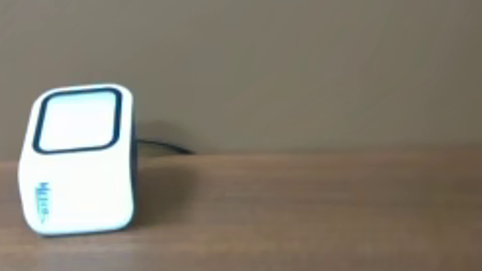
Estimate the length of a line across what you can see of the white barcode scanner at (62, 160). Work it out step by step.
Real size ≈ 9.4 cm
Opposite edges: (20, 160), (136, 160)
Apparent size = 136 − 20 = 116 px
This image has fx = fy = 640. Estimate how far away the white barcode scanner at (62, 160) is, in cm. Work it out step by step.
Depth = focal length × real size ÷ apparent size = 640 × 9.4 ÷ 116 = 51.9 cm
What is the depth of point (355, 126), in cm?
61.7
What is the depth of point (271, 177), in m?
0.584
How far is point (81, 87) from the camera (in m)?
0.577
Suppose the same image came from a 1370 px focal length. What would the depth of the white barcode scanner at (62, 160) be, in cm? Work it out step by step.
Depth = focal length × real size ÷ apparent size = 1370 × 9.4 ÷ 116 = 111.0 cm
